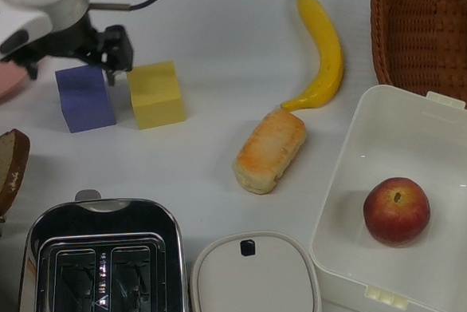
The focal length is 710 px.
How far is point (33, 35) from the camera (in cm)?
67.7
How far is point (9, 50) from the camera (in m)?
0.673
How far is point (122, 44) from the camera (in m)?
0.778
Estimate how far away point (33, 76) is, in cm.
85.0
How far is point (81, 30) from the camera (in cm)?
73.0
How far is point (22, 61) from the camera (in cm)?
81.3
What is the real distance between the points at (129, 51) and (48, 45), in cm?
11.7
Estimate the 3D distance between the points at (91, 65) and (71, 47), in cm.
6.3
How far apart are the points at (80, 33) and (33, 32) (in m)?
0.067
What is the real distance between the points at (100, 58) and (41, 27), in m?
0.138
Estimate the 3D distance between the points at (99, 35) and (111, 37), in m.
0.014
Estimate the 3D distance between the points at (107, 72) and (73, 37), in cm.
10.5
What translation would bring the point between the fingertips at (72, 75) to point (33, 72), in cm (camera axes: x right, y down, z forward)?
-4.1, -0.1, -2.0
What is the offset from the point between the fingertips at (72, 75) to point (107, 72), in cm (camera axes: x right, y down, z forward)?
5.0, 0.2, -3.4
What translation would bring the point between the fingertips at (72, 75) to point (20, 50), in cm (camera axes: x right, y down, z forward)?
-4.8, -2.0, -5.0
